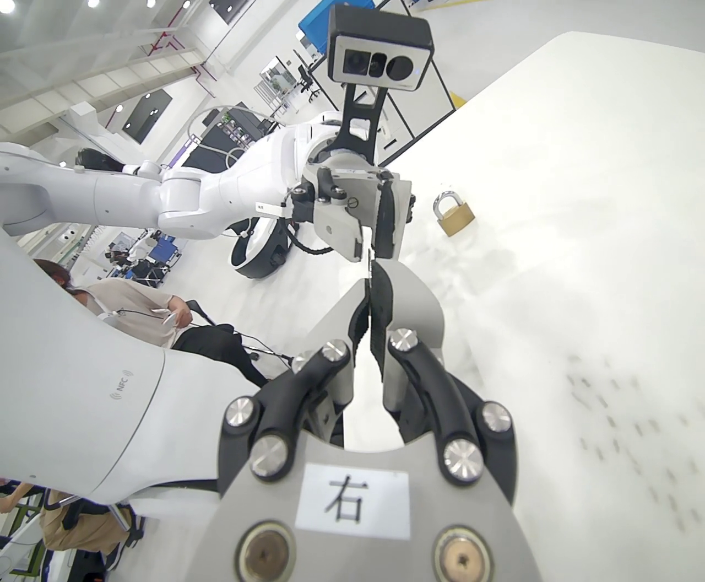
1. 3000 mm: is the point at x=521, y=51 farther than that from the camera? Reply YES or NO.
NO
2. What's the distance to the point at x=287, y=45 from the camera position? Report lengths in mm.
About 4588 mm.
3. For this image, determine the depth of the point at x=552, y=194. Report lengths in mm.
Depth: 302 mm.
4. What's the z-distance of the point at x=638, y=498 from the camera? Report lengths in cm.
About 15 cm from the camera.
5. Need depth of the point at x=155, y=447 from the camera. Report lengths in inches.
12 in.
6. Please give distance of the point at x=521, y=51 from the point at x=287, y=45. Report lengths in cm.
Close to 454 cm.
